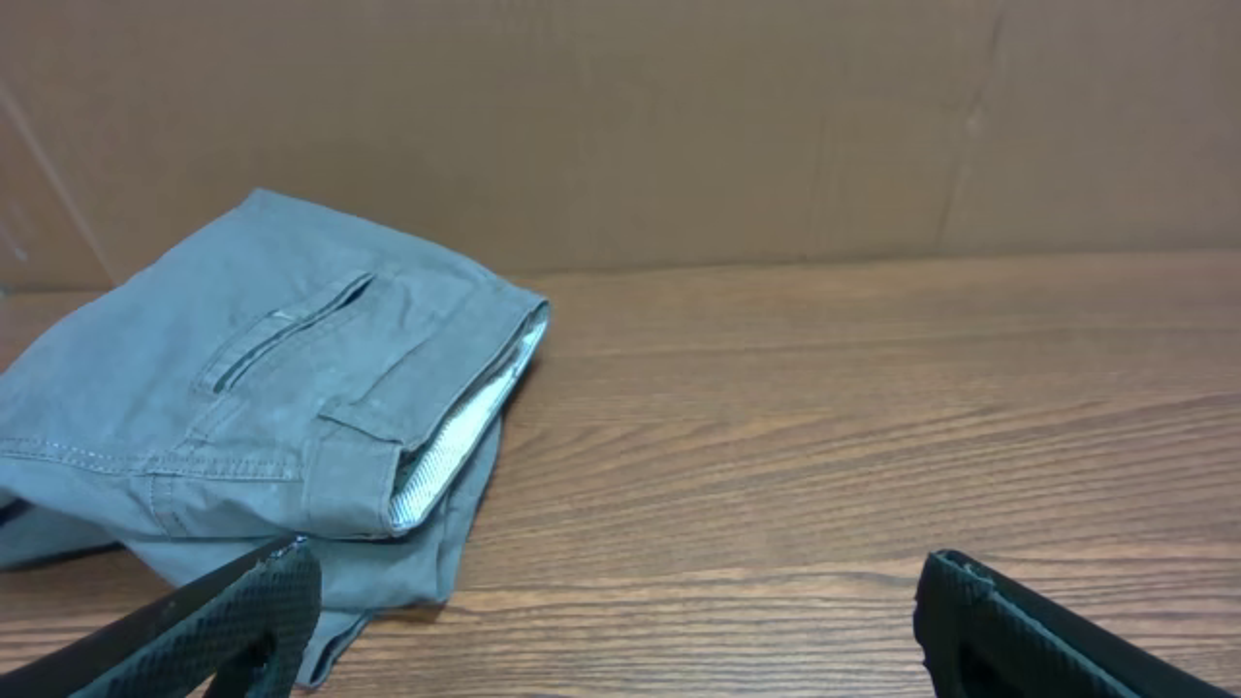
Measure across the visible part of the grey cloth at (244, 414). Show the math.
True size: about 25.0 cm
Edge pixels: (43, 336), (475, 505)
Apparent size = sqrt((475 - 43)^2 + (505 - 336)^2) = 464 px
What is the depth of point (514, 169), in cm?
56.0
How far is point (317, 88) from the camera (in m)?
0.508
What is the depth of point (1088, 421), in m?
0.404
